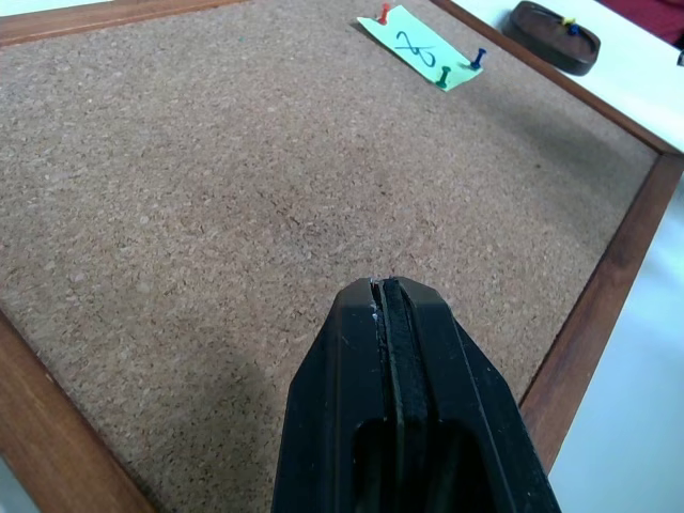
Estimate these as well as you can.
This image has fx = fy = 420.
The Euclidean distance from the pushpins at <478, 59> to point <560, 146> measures 92 mm.
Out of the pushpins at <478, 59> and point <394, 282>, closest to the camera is point <394, 282>.
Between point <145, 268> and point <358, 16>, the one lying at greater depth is point <358, 16>.
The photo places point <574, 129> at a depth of 285 mm.
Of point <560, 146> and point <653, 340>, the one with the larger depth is point <560, 146>.
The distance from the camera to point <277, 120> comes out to 210 mm.
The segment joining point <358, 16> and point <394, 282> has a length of 277 mm.
